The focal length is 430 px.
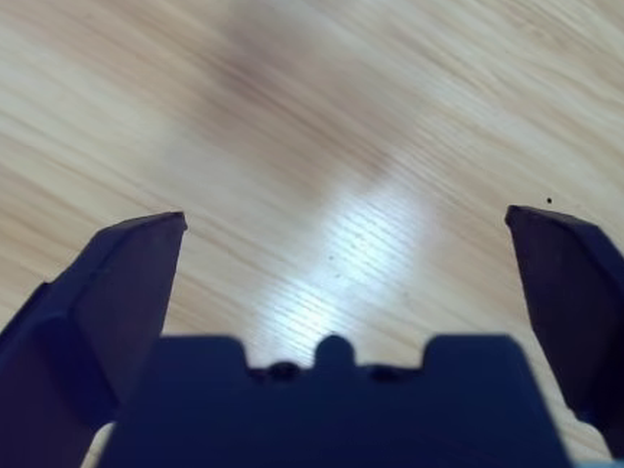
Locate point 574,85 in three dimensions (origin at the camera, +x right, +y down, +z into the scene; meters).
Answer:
(0.145, -0.082, 0.231)

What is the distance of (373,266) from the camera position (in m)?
0.252

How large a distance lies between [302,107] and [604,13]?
0.561 ft

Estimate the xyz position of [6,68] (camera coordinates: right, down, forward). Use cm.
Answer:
(-15.9, -8.6, 23.0)

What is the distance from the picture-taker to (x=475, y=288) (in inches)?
10.03

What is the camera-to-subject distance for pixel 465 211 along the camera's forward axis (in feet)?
0.805

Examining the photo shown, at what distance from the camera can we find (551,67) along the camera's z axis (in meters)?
0.229

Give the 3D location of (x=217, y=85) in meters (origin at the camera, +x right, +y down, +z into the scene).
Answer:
(-0.050, -0.079, 0.232)

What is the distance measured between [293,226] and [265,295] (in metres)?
0.045

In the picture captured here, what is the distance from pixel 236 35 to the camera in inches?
8.93

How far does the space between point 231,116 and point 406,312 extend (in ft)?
0.499

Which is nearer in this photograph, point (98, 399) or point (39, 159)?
point (98, 399)

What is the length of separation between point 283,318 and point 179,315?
0.201 ft

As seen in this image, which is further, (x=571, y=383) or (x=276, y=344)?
(x=276, y=344)

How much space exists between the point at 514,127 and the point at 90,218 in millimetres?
243

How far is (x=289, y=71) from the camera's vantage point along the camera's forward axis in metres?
0.230

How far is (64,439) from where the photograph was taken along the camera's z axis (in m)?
0.076

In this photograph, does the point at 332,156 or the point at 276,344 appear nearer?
the point at 332,156

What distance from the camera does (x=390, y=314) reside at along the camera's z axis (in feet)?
0.846

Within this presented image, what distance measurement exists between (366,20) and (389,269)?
0.137 metres

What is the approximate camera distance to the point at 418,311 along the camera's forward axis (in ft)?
0.845
